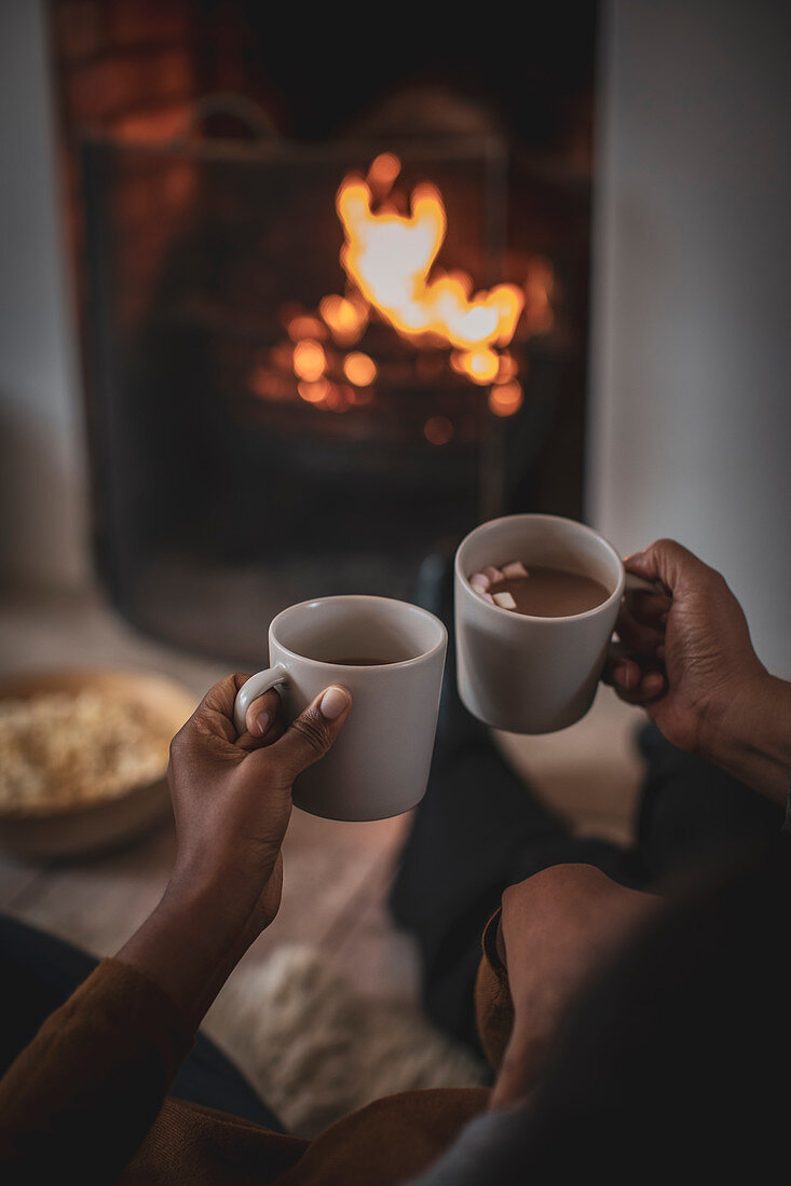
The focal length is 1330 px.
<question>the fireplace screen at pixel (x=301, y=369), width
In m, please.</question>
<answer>Somewhere near 0.62 m.</answer>
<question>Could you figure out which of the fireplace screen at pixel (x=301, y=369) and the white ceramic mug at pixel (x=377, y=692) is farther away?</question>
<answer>The fireplace screen, it's more distant.</answer>
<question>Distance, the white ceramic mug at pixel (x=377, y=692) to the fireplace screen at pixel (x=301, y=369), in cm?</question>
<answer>Roughly 109 cm in a straight line.</answer>
